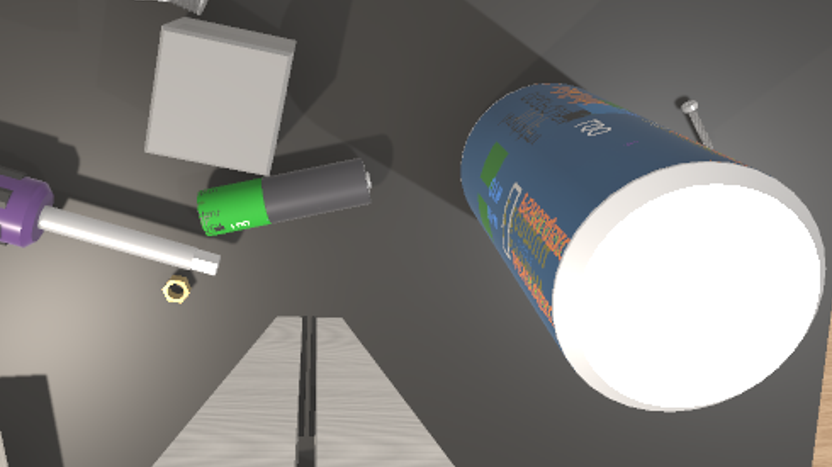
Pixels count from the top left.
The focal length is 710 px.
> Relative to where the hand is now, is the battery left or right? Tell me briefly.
Left, judging by the image.
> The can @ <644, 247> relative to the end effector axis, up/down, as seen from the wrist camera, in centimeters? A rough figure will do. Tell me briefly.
Shift 1 cm up to line up.
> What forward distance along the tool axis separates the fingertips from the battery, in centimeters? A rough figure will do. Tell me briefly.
12 cm forward.
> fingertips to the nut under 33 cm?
Yes
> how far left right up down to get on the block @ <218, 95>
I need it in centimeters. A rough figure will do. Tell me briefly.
Move 3 cm left and 3 cm up.
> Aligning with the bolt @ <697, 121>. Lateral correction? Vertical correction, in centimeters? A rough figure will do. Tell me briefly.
Move 15 cm right and 2 cm up.
